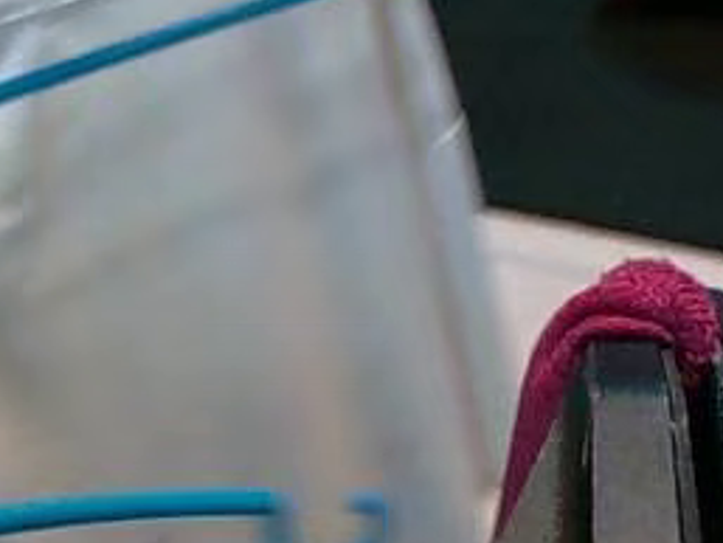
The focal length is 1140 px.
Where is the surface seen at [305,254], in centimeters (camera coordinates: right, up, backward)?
(-2.4, 0.8, -52.3)

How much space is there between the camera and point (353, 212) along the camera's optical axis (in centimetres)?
52.5

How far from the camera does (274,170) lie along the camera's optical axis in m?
0.502

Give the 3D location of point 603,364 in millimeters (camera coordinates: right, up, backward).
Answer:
(19, -7, -87)

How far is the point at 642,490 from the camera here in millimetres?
75

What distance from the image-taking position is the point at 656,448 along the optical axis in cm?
7.8

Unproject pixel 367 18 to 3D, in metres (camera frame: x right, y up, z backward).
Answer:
(0.003, 0.111, -0.494)

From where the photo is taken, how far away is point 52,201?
461mm

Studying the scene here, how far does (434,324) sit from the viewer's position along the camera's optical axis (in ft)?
1.844

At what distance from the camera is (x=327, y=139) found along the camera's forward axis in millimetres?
507

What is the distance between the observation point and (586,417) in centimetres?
8.3

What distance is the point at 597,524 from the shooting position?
0.073 metres
